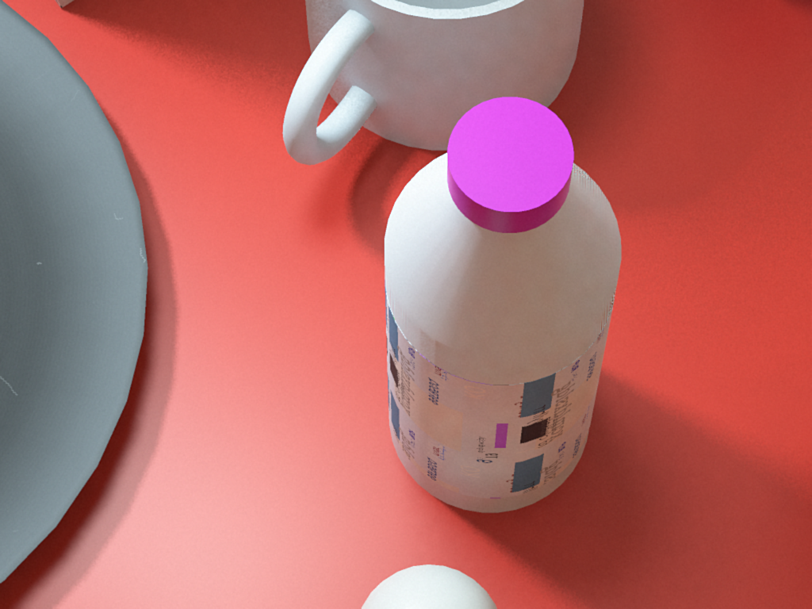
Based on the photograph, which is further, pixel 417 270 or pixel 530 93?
pixel 530 93

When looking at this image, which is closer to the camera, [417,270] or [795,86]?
[417,270]

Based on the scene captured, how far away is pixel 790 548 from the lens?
79.3 cm

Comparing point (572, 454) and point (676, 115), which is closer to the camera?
point (572, 454)

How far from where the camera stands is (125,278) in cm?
80.5

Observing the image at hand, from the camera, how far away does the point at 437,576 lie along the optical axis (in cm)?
75.2

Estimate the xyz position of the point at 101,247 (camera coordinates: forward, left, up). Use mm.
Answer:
(811, 93, 18)

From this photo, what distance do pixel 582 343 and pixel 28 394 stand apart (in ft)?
0.650

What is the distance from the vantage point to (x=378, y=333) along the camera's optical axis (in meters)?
0.818

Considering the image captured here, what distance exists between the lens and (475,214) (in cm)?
63.0

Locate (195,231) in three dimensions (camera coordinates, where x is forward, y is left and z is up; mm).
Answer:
(831, 66, 23)

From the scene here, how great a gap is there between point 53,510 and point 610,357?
0.176 metres

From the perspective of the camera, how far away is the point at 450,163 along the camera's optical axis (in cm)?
62.7

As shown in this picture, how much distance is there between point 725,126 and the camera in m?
0.843

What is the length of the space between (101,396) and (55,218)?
63 mm

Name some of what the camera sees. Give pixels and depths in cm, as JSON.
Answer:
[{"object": "bottle", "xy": [498, 309], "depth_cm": 65.9}]

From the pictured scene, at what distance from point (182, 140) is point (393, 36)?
100 mm

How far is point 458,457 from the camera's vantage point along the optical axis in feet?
2.470
